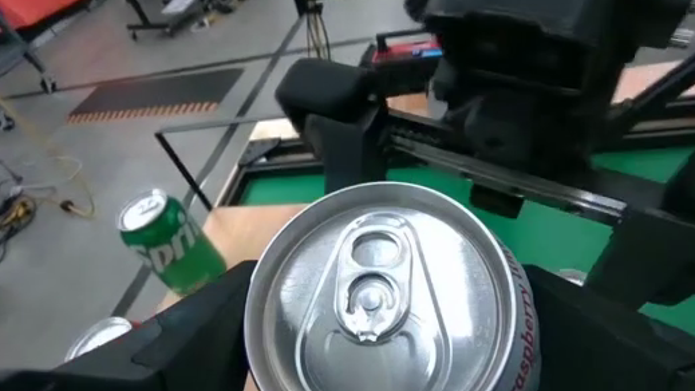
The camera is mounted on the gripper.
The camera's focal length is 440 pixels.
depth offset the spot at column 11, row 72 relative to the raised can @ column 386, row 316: 408.5 cm
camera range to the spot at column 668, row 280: 12.3 cm
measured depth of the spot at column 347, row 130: 16.0 cm
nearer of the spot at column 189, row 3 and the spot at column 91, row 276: The spot at column 91, row 276
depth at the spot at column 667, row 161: 49.4 cm
